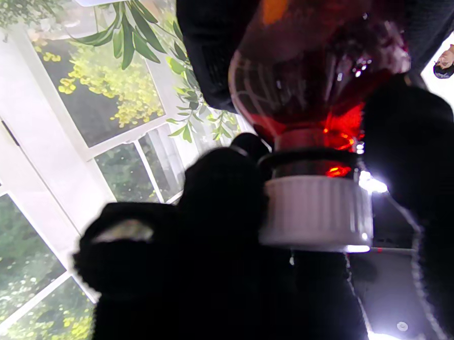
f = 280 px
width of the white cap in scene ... 18 millimetres
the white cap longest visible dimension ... 26 millimetres
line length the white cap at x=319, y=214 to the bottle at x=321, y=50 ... 47 millimetres
